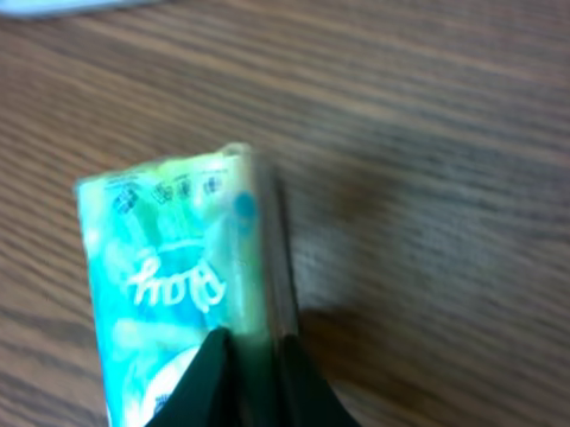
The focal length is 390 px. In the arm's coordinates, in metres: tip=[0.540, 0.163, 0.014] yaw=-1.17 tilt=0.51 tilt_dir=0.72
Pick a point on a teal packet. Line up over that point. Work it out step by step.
Teal packet: pixel (183, 241)
Spot straight below the gripper: (265, 353)
Offset right in the picture ≈ -0.019 m
Offset up in the picture ≈ 0.027 m
Picture right, in the arm's axes = (cos(yaw), sin(yaw)) = (cos(-1.17), sin(-1.17)) = (0.390, -0.921)
Picture up, in the arm's axes = (-sin(yaw), cos(yaw)) = (0.921, 0.390)
Move = offset right * picture right + offset up * picture up = -0.019 * (0.390, -0.921) + 0.027 * (0.921, 0.390) = (0.017, 0.028) m
Goal = tip + move = (0.540, 0.163) + (0.017, 0.028) = (0.557, 0.191) m
Length of the move = sqrt(0.017^2 + 0.028^2) = 0.033 m
Lined up already (within 0.02 m)? 0.033 >= 0.02, so no
